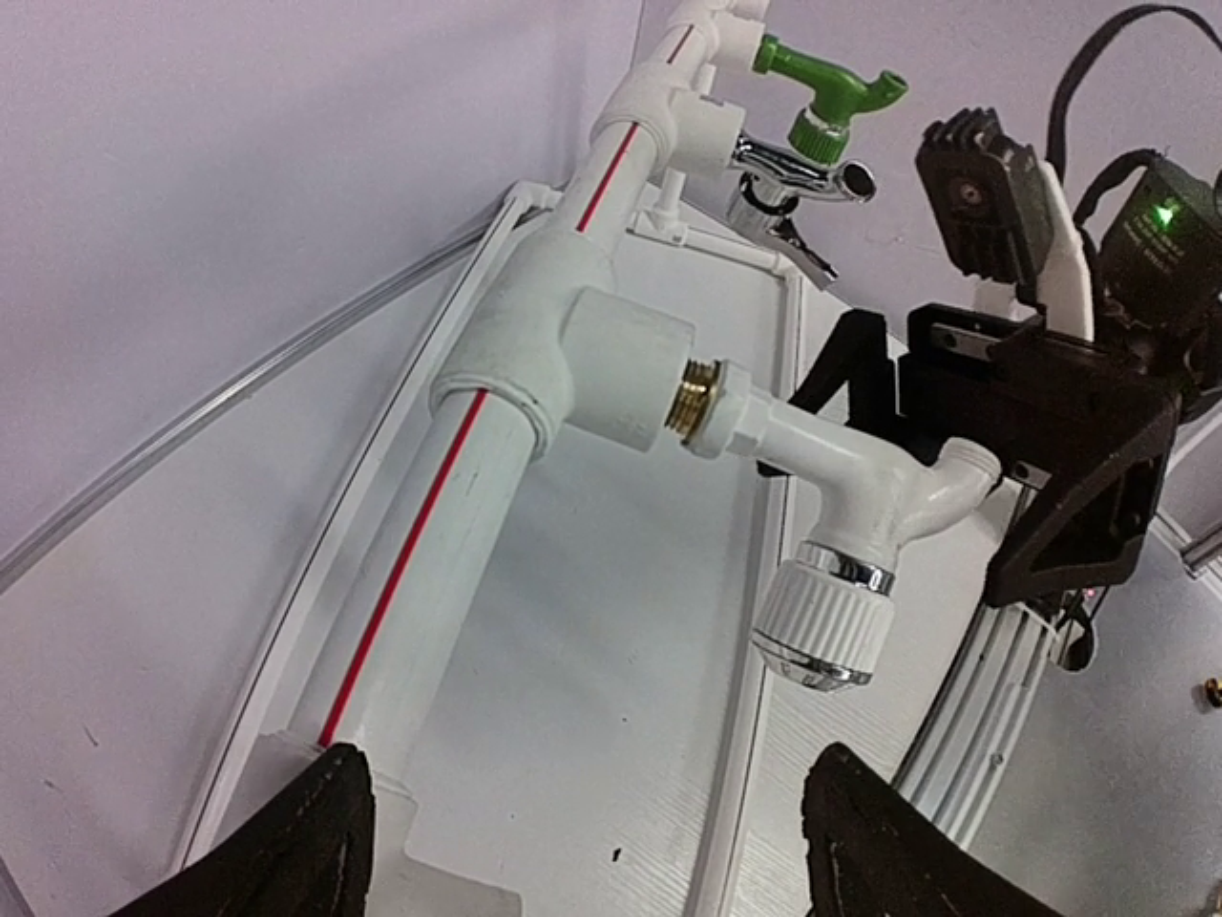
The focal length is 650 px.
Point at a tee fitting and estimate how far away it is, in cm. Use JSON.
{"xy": [571, 352], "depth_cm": 16.2}
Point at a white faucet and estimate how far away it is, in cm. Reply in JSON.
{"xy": [841, 501], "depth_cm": 17.4}
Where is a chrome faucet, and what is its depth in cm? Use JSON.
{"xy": [799, 176], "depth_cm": 26.2}
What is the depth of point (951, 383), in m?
0.228
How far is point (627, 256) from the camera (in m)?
0.806
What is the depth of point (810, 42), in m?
0.663
